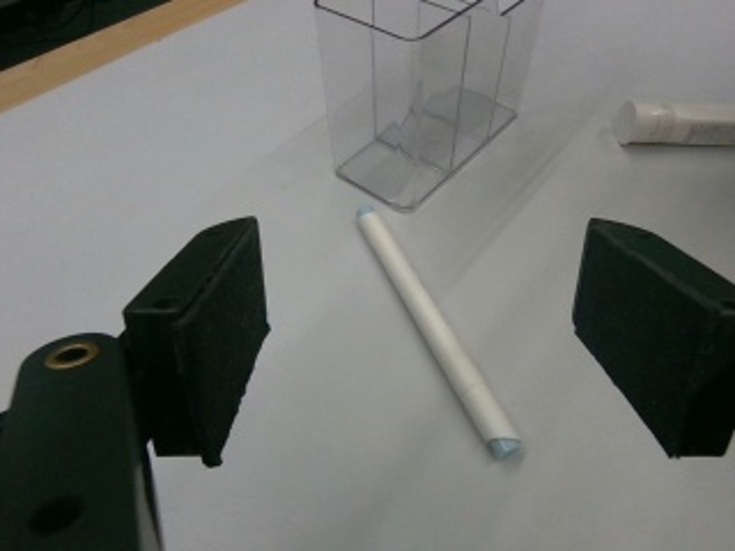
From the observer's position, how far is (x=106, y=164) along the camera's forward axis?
323 mm

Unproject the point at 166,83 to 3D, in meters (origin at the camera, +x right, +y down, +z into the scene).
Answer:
(-0.150, -0.143, 0.377)

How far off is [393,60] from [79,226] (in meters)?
0.201

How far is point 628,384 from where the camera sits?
0.090 metres

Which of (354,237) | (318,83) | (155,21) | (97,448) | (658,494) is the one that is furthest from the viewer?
(155,21)

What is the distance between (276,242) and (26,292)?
130 millimetres

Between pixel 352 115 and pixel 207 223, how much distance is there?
0.334 ft

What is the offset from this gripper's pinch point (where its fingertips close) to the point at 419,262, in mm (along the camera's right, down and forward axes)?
(13, -9, 151)

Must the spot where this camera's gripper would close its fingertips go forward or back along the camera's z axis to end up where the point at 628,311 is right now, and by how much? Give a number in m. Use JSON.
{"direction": "back", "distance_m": 0.022}

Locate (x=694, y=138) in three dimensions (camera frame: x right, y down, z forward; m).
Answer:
(0.204, -0.085, 0.302)

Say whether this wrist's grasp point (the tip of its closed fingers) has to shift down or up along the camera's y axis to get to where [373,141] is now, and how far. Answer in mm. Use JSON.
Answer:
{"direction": "up", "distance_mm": 73}

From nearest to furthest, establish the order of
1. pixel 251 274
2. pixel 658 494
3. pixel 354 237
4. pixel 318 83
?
pixel 251 274 → pixel 658 494 → pixel 354 237 → pixel 318 83

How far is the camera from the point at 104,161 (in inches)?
12.75

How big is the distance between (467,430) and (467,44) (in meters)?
0.177

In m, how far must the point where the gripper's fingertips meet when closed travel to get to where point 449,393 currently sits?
0.118

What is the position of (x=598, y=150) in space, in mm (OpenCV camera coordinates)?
(147, -80, 311)

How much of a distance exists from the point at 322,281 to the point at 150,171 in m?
0.144

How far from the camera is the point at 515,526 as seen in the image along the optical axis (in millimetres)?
182

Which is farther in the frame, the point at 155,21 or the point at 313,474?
the point at 155,21

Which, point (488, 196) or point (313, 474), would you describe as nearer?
point (313, 474)

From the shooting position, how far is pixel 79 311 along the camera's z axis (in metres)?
0.252

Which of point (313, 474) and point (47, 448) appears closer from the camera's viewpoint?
point (47, 448)

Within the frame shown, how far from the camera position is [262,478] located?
19.8 cm

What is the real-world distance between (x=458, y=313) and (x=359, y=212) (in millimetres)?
79

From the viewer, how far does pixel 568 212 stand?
279 mm

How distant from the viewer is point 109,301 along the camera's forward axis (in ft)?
0.839

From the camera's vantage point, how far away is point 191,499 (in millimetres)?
195
